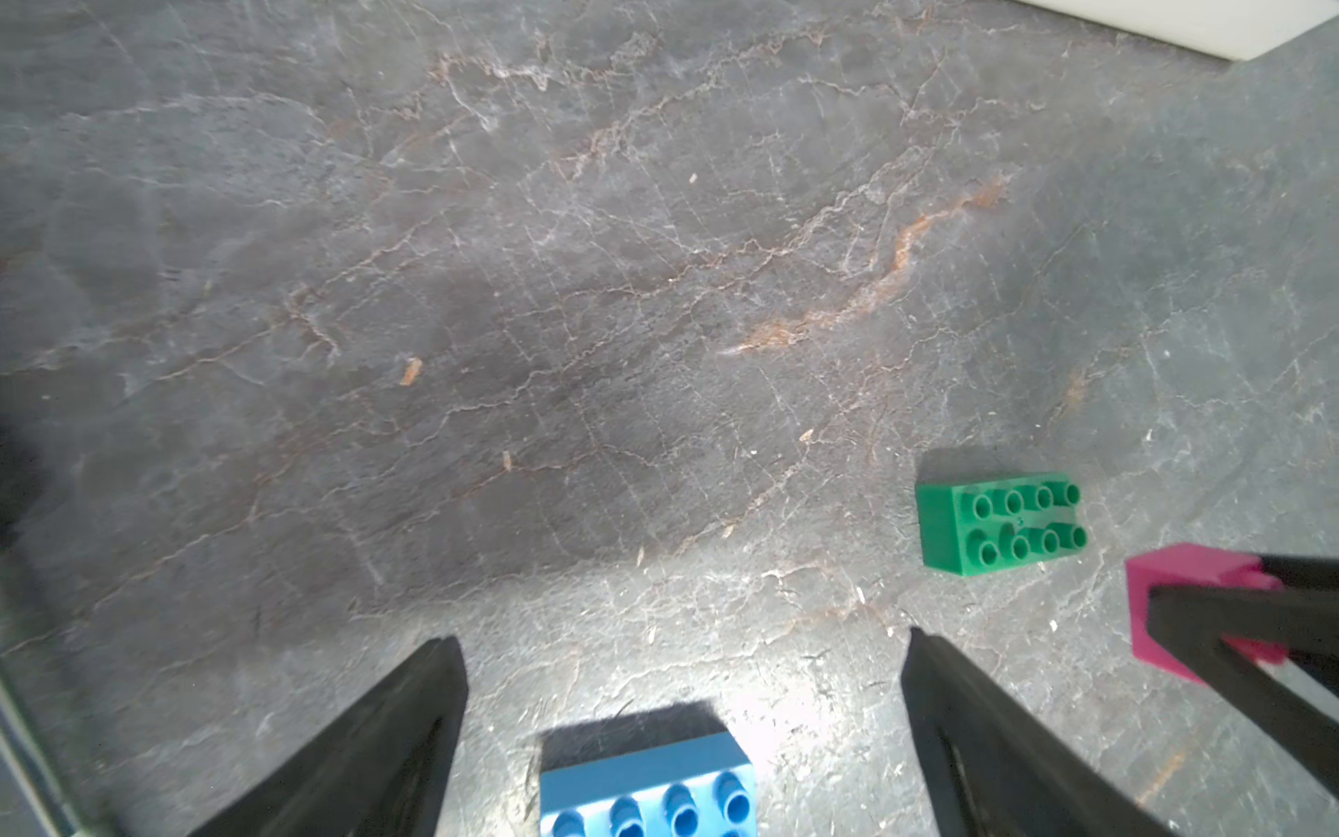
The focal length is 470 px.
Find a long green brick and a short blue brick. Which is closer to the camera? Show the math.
Long green brick: pixel (1001, 524), depth: about 18.3 cm
Short blue brick: pixel (681, 789), depth: about 13.8 cm
Compare the depths: 13.8 < 18.3
Answer: short blue brick
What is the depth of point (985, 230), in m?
0.224
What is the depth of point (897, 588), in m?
0.188
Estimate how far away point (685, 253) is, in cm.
17.8
